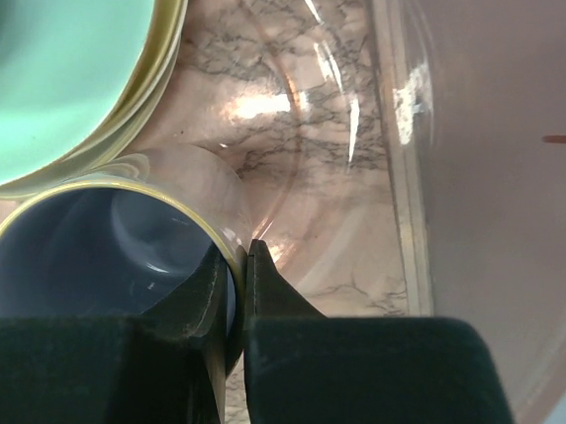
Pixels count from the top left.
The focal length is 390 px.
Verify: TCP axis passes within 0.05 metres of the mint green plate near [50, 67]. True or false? false
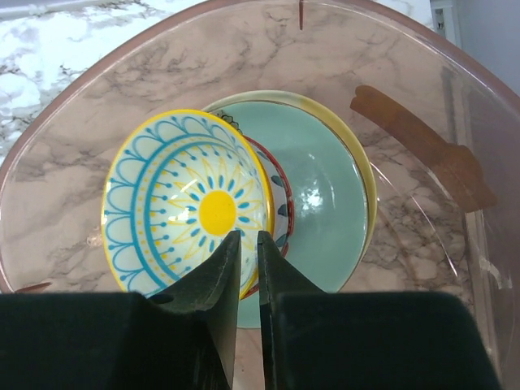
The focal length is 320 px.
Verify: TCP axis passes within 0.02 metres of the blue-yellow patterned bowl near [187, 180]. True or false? false
